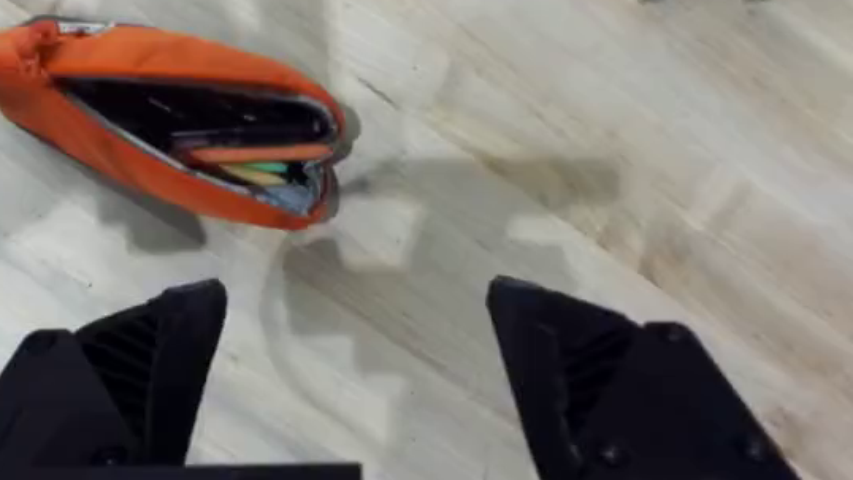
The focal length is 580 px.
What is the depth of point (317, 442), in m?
0.42
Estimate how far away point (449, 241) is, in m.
0.40
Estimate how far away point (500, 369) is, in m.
0.41
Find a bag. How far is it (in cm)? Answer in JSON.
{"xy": [198, 121], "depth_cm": 34.6}
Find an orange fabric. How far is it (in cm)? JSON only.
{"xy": [13, 62], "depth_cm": 30.0}
